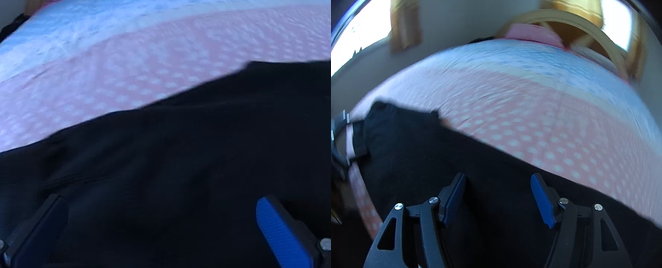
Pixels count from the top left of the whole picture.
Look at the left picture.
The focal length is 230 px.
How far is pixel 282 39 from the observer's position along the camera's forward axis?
26.2 centimetres

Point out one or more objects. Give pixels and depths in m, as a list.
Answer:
- pants (205, 176): 0.133 m

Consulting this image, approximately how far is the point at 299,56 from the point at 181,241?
0.244 metres

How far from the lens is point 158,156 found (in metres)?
0.146

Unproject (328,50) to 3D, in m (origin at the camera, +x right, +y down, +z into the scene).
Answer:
(0.217, -0.109, 0.228)

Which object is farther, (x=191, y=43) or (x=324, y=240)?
(x=191, y=43)

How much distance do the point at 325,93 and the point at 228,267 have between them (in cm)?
16.3

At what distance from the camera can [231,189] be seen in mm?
124

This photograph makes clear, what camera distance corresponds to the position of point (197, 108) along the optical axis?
17.1 centimetres

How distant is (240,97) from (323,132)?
0.238 feet

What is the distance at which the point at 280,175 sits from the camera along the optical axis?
124 millimetres

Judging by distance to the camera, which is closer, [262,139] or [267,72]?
[262,139]

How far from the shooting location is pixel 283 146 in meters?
0.136

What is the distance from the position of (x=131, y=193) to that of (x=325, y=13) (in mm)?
489

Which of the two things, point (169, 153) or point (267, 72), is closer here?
point (169, 153)

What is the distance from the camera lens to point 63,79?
0.916 ft

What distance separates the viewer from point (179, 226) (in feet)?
0.375

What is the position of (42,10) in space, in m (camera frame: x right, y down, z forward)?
(-0.679, -0.692, 0.991)
